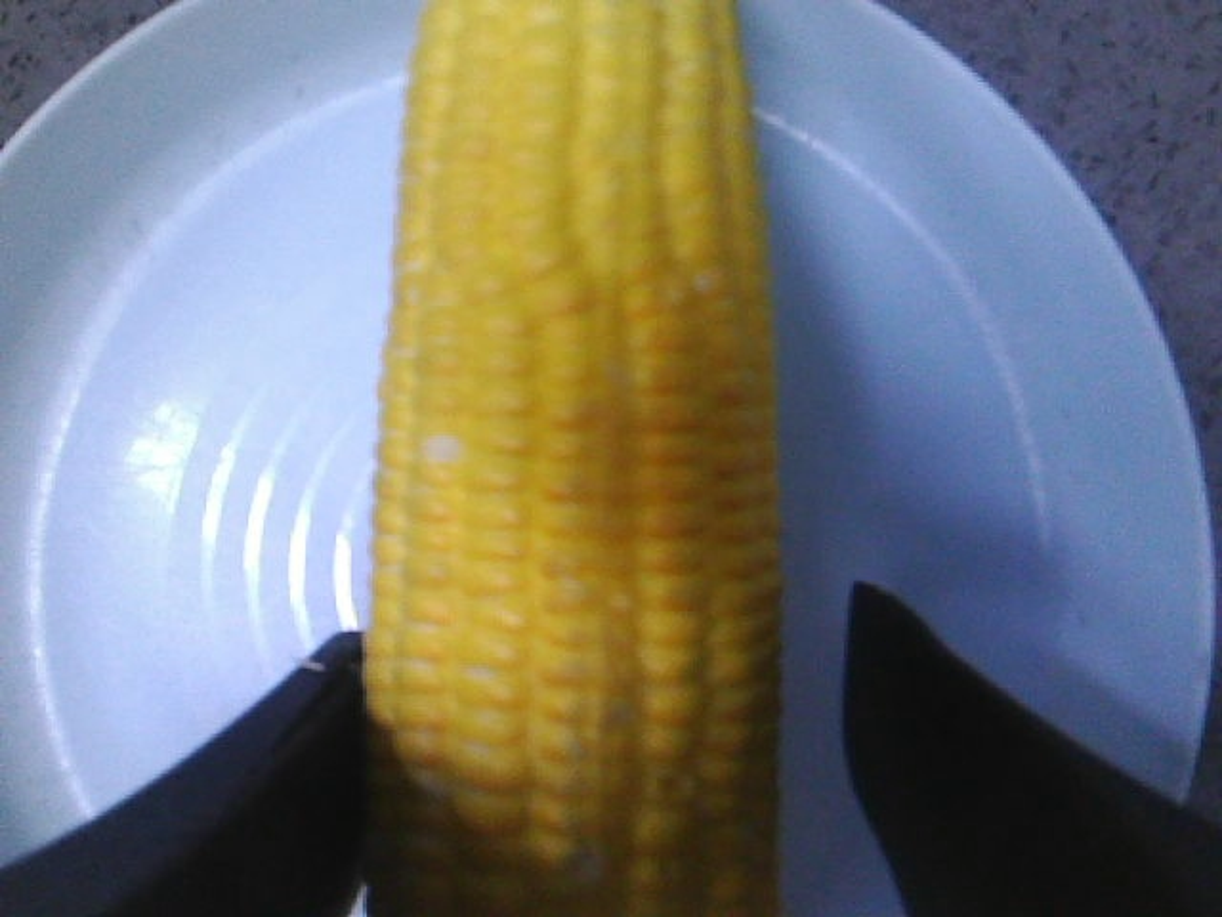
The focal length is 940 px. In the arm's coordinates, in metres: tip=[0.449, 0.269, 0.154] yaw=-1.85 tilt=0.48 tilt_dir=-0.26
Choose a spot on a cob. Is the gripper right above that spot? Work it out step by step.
Cob: at (573, 476)
Going straight down, the gripper lands at: (629, 694)
Gap right in the image: about -0.004 m
Gap up in the image: about 0.025 m
Image right, in the arm's axes = (cos(yaw), sin(yaw)) = (cos(-1.85), sin(-1.85)) = (-0.276, -0.961)
Image up, in the arm's axes = (-sin(yaw), cos(yaw)) = (0.961, -0.276)
Move = gap right * image right + gap up * image up = -0.004 * (-0.276, -0.961) + 0.025 * (0.961, -0.276) = (0.025, -0.003) m
Target = tip + move = (0.449, 0.269) + (0.025, -0.003) = (0.474, 0.266) m
Distance to move = sqrt(0.025^2 + (-0.003)^2) = 0.025 m
Lined up (within 0.02 m)? 0.025 >= 0.02, so no
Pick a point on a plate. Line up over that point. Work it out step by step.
Plate: at (170, 384)
Going straight down, the gripper lands at: (629, 694)
Gap right in the image: about -0.068 m
Gap up in the image: about 0.044 m
Image right, in the arm's axes = (cos(yaw), sin(yaw)) = (cos(-1.85), sin(-1.85)) = (-0.276, -0.961)
Image up, in the arm's axes = (-sin(yaw), cos(yaw)) = (0.961, -0.276)
Move = gap right * image right + gap up * image up = -0.068 * (-0.276, -0.961) + 0.044 * (0.961, -0.276) = (0.061, 0.053) m
Target = tip + move = (0.449, 0.269) + (0.061, 0.053) = (0.510, 0.322) m
Distance to move = sqrt(0.061^2 + 0.053^2) = 0.081 m
Lined up already (within 0.02 m)? 0.081 >= 0.02, so no
